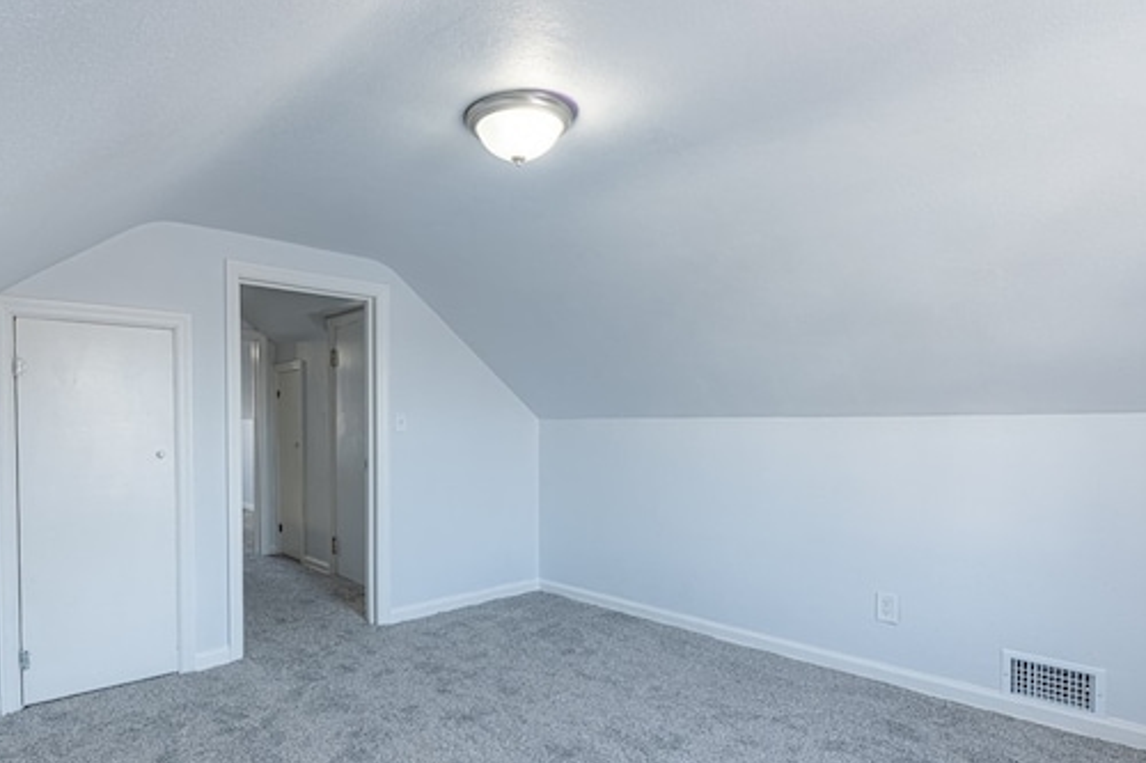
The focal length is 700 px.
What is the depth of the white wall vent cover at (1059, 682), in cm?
266.8
